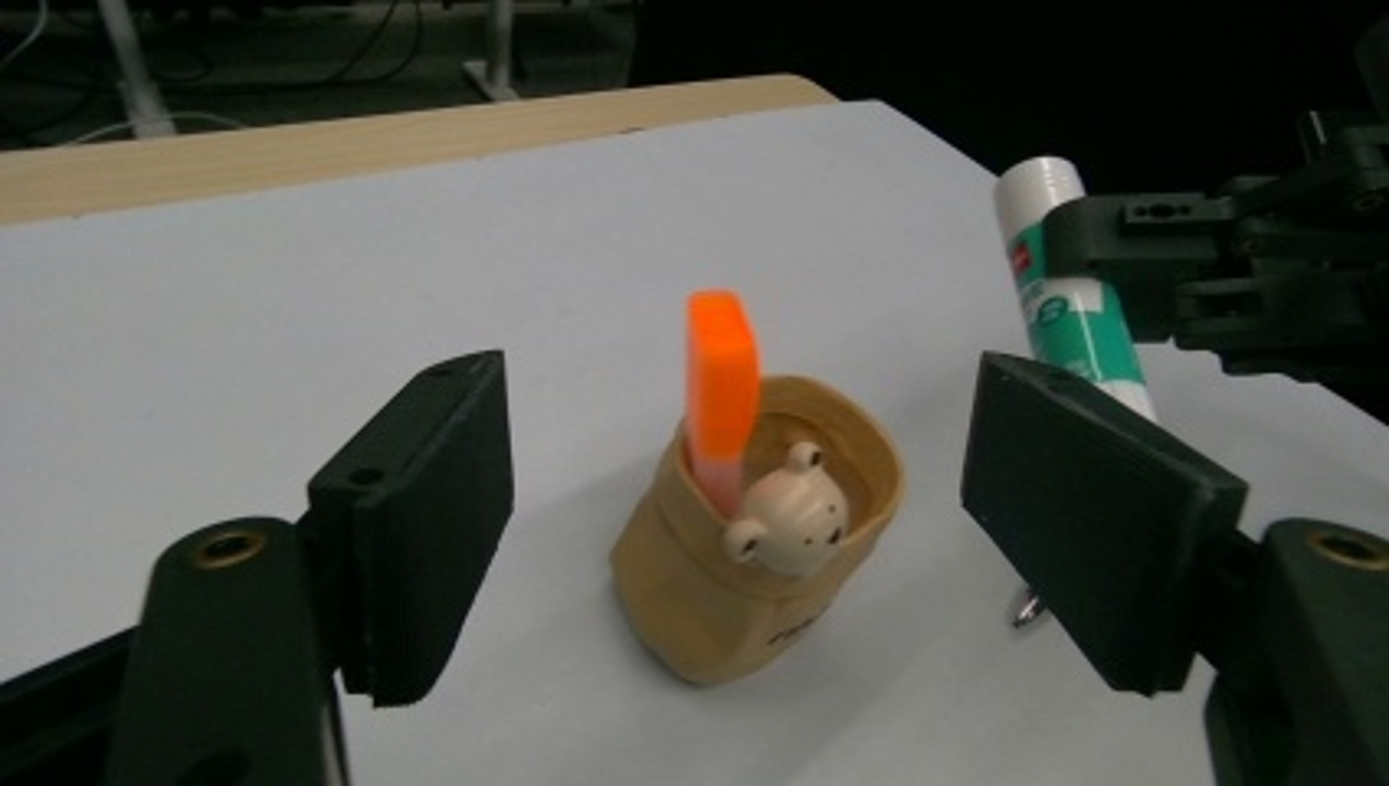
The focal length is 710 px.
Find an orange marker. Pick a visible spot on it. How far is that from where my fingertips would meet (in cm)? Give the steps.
Where the fingertips would meet: at (758, 405), depth ≈ 11.2 cm
Orange marker: at (722, 374), depth ≈ 17.1 cm
Ahead = object depth - fingertip depth = 17.1 - 11.2 = 5.9 cm
Right of the fingertips ≈ -0.3 cm
Down from the fingertips ≈ -0.6 cm
Total distance = sqrt(ahead^2 + right^2 + down^2) = sqrt(5.9^2 + (-0.3)^2 + (-0.6)^2) = 5.9 cm
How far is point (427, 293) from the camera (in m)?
0.34
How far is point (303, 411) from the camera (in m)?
0.28
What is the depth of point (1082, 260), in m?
0.19
